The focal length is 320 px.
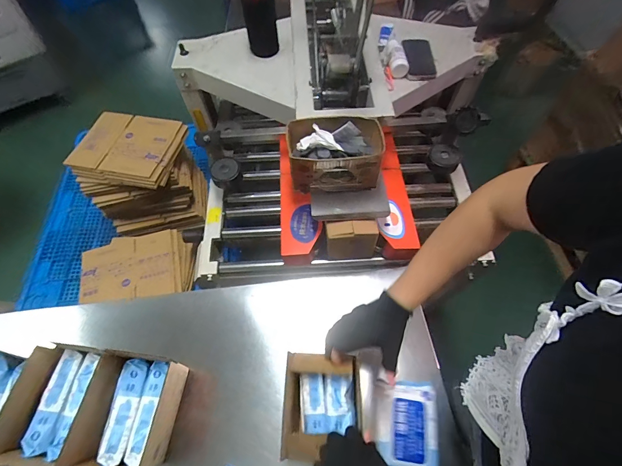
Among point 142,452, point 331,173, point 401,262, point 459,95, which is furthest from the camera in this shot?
point 459,95

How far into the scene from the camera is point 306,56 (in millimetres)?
952

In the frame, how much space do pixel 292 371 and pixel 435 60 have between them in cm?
99.7

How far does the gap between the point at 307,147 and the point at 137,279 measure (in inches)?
25.23

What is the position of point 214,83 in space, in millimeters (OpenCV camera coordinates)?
(-270, -422, 911)

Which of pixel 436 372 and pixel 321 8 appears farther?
pixel 321 8

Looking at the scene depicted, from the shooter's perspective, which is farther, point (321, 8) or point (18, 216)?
point (18, 216)

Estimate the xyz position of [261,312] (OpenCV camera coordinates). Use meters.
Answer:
(-0.112, 0.179, 0.728)

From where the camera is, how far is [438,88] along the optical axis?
0.919 metres

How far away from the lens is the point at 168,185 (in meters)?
0.993

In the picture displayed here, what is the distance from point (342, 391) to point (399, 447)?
0.508 ft

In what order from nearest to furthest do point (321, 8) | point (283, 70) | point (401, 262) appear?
point (401, 262), point (283, 70), point (321, 8)

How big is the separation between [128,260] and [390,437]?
84.7 centimetres

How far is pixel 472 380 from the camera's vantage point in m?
0.530

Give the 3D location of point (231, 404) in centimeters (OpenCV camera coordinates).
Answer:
(-15.4, 33.3, 63.0)

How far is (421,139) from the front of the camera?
3.485 feet

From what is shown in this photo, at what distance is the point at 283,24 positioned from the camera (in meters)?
1.009

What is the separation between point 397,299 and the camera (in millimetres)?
520

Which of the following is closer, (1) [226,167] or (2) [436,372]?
(2) [436,372]

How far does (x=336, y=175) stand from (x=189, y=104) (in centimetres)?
63.2

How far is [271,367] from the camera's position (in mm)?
667

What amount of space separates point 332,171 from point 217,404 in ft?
1.690

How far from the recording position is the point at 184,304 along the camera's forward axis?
0.728m
